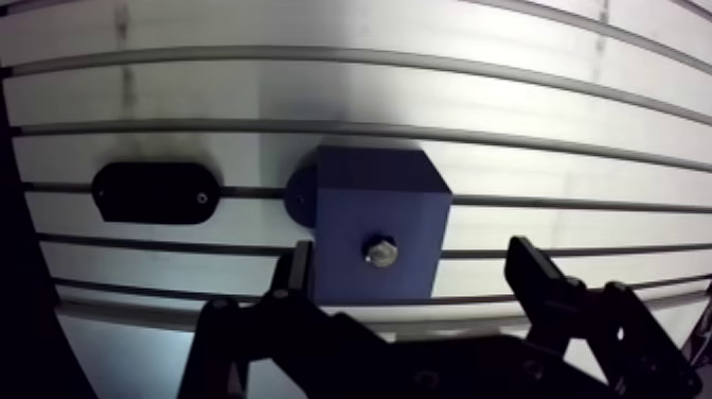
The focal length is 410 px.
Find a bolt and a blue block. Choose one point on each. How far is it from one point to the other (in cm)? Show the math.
Bolt: pixel (381, 254), depth ≈ 23.0 cm
Blue block: pixel (372, 191), depth ≈ 21.7 cm
Offset across the image ≈ 3.6 cm
Depth offset = 23.0 - 21.7 = 1.3 cm
Distance = √(offset across the image² + depth offset²) = √(3.6² + 1.3²) = 3.8 cm
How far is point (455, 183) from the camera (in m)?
0.29
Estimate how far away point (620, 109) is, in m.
0.27
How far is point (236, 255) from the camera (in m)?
0.31
